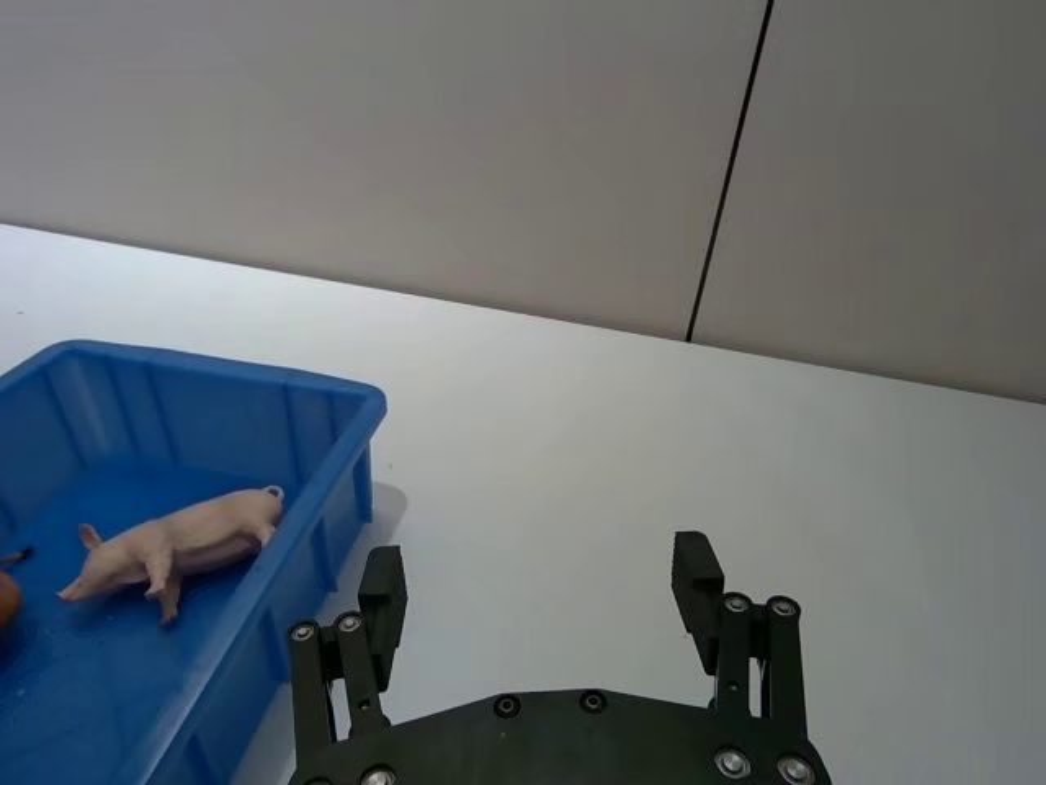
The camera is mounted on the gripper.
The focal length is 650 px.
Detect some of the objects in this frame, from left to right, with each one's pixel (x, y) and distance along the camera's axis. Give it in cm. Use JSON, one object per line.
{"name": "blue plastic bin", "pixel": [111, 437], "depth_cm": 34.8}
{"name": "pink toy pig", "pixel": [214, 533], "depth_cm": 29.1}

